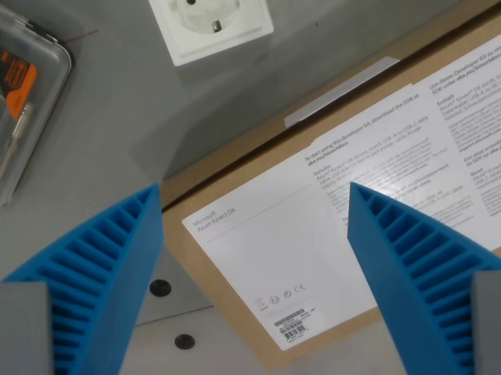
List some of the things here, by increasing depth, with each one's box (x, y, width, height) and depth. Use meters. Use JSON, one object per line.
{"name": "white power socket", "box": [150, 0, 123, 66], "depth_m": 0.266}
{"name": "clear plastic case", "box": [0, 5, 71, 200], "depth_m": 0.300}
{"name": "brown cardboard box", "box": [163, 8, 338, 362], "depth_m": 0.308}
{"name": "brown cardboard box", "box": [160, 0, 339, 207], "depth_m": 0.319}

